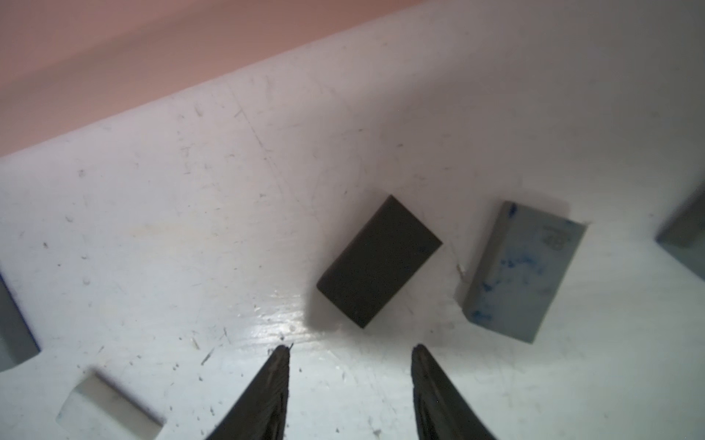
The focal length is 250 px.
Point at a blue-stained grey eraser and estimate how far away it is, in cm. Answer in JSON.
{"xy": [522, 270], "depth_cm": 8.9}
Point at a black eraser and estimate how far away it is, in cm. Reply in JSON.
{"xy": [379, 263], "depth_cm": 9.7}
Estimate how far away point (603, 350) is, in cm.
9.9
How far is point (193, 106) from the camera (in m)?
0.098
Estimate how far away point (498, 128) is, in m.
0.090
